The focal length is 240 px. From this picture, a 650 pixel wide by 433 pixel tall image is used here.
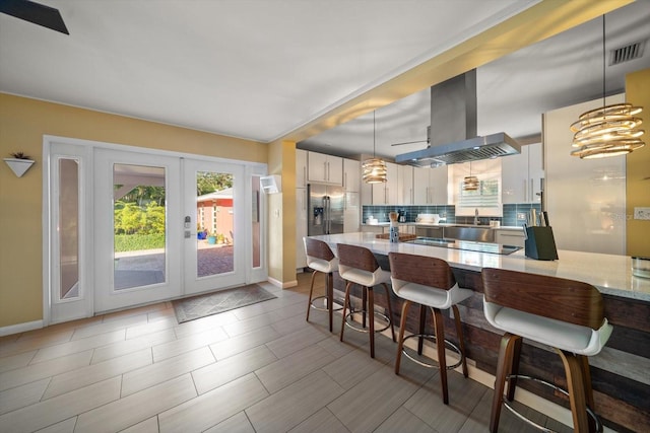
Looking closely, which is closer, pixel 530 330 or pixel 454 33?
pixel 530 330

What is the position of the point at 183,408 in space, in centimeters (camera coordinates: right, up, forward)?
(-93, -126, 157)

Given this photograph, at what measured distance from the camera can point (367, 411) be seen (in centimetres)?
154

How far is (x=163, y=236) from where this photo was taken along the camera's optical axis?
3422 millimetres

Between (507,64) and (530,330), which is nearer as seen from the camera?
(530,330)

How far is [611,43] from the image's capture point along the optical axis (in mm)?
1902

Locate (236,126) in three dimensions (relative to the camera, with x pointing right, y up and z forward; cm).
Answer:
(-130, 132, 350)

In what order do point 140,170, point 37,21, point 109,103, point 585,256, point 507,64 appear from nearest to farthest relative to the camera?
point 37,21
point 585,256
point 507,64
point 109,103
point 140,170

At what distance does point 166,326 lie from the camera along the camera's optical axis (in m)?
2.68

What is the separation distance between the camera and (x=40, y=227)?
262cm

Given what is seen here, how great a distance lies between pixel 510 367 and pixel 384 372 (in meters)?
0.84

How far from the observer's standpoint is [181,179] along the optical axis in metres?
3.54

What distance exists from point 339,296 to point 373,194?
313cm

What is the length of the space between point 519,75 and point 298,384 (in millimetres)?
3440

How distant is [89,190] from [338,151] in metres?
4.30

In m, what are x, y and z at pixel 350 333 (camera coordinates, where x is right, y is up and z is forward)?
(0.27, -1.22, 2.51)

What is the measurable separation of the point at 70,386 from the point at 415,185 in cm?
605

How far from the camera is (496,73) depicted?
233cm

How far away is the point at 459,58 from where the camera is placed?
1.77 metres

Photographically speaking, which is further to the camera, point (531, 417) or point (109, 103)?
point (109, 103)

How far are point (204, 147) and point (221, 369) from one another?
3049mm

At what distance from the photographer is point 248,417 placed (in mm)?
1502

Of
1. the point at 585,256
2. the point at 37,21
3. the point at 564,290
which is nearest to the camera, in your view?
the point at 564,290
